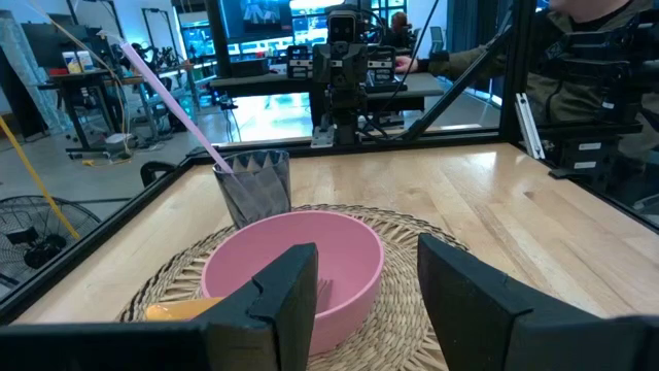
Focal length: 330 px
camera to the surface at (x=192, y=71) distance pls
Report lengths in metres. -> It's 4.905 m away.
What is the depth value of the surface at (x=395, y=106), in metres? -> Roughly 1.035 m from the viewpoint.
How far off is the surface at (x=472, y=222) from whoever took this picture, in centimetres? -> Roughly 44.1 cm.
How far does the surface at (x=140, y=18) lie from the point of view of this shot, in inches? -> 176.2 in from the camera.
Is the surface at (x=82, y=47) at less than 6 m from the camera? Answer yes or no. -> Yes.
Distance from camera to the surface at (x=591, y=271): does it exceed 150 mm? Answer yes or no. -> Yes.
